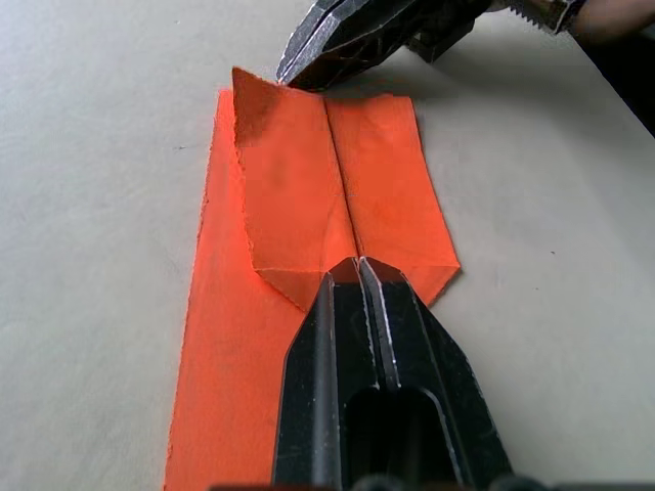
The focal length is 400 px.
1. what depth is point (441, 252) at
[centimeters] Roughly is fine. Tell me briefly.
The depth of point (441, 252) is 12 cm.
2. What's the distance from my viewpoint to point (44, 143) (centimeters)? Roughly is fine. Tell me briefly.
From the lens, point (44, 143) is about 12 cm away.
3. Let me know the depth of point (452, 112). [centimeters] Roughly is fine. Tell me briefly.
Point (452, 112) has a depth from the camera of 16 cm.
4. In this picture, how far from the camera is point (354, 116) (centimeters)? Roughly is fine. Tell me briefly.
The distance between the lens and point (354, 116) is 15 cm.
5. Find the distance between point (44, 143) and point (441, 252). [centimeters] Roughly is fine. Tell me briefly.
distance from point (44, 143) to point (441, 252) is roughly 12 cm
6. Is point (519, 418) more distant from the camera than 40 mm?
Yes.
